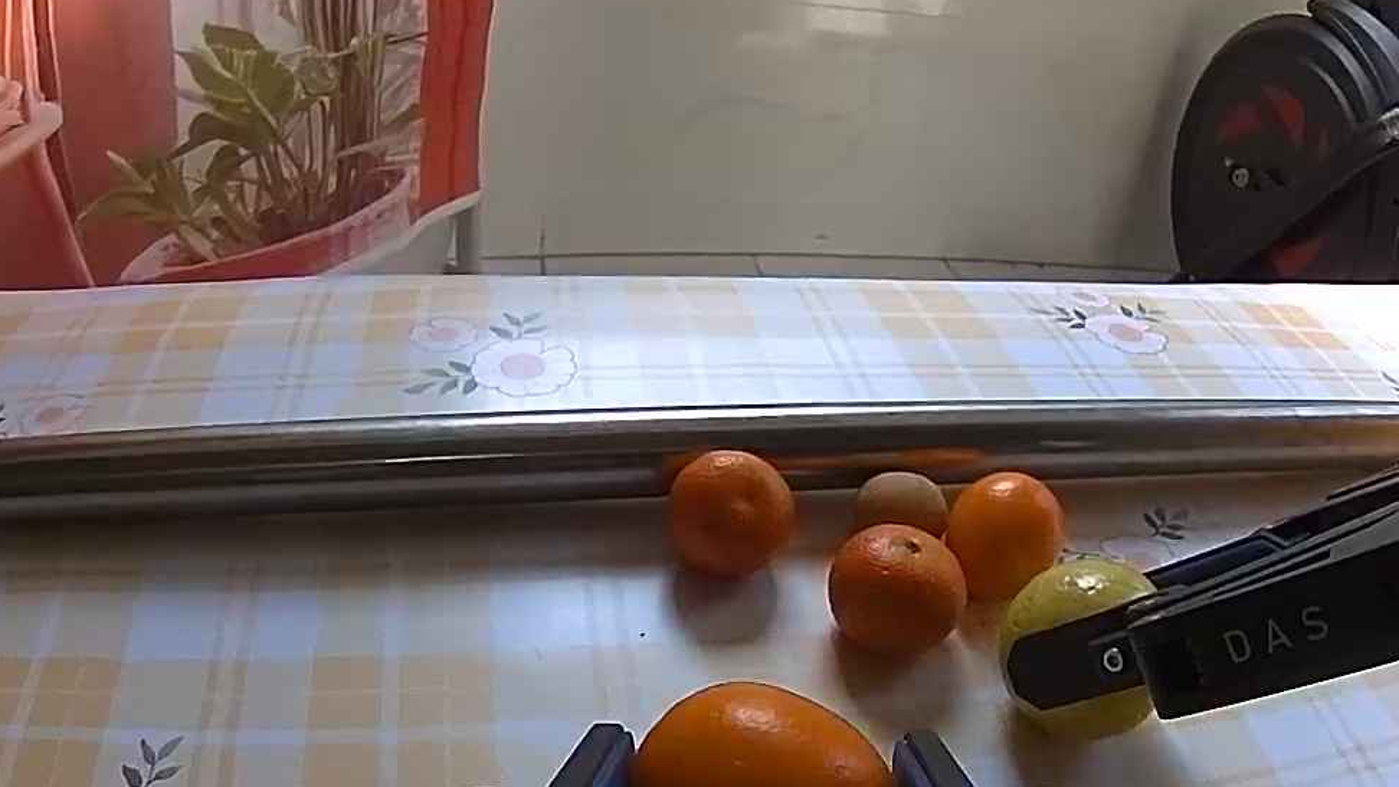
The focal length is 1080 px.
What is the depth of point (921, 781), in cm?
12.7
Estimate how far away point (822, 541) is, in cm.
32.8
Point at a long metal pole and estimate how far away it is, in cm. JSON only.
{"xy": [445, 455], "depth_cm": 30.5}
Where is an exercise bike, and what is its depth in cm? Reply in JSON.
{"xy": [1324, 157], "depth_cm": 110.0}
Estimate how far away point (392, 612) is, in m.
0.283
